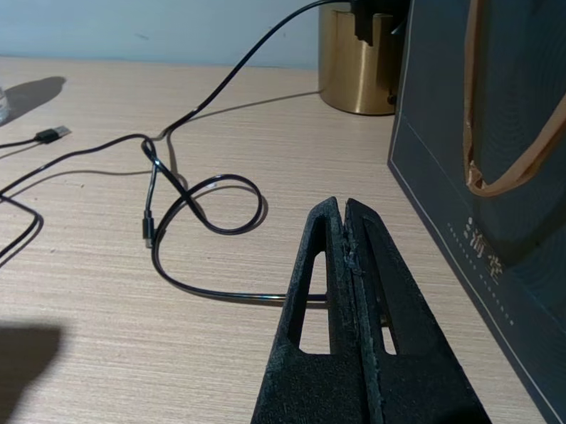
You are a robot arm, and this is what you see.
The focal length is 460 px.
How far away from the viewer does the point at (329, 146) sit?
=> 433 mm
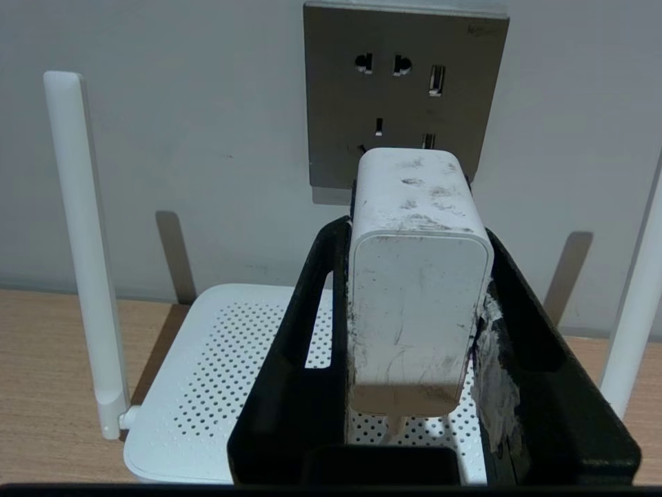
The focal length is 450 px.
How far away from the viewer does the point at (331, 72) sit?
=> 196 mm
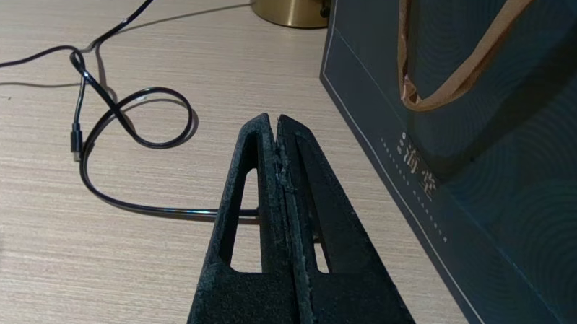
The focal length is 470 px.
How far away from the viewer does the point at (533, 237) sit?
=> 200 mm
